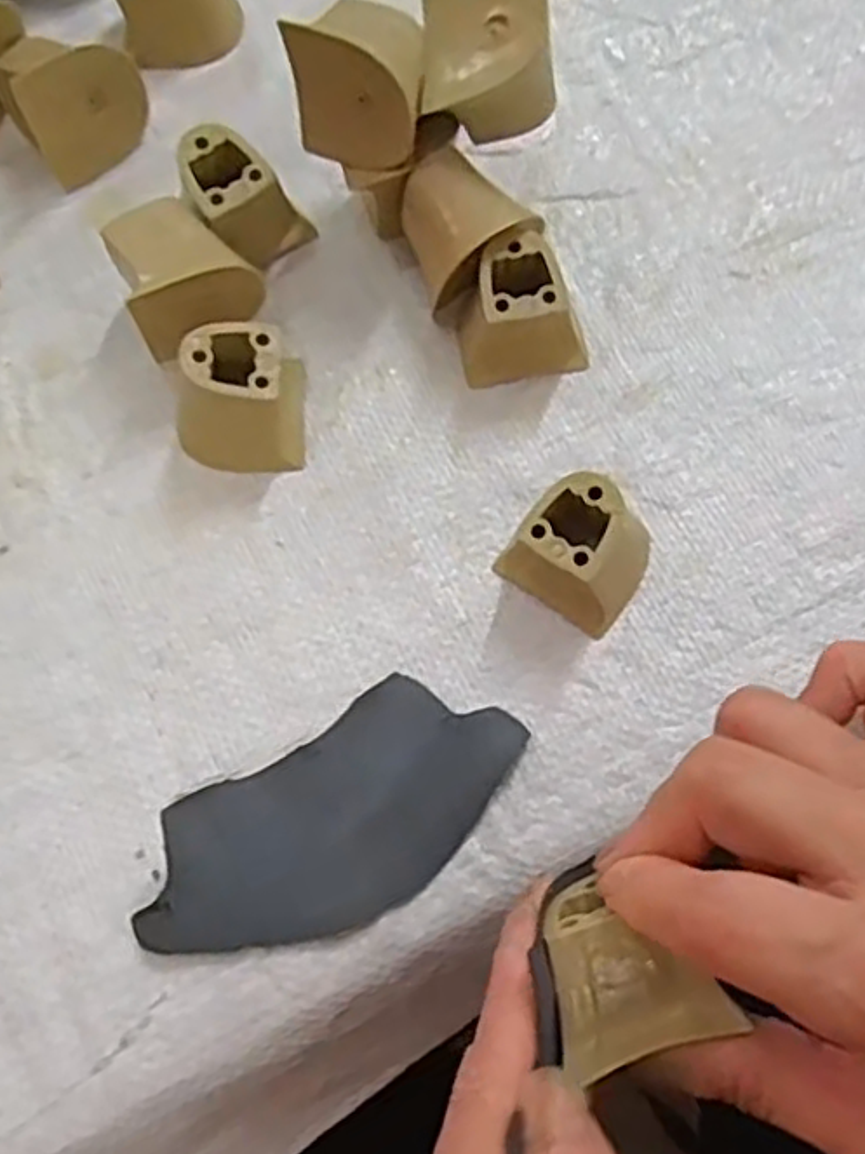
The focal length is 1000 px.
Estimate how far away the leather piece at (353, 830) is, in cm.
31.0
